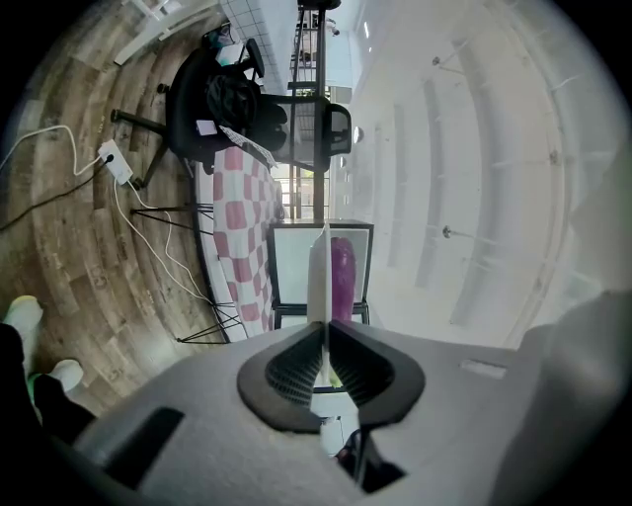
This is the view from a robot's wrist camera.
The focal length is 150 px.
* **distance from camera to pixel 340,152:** 867 mm
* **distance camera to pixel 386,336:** 73 mm
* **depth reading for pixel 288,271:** 724 mm
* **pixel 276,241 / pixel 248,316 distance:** 351 mm
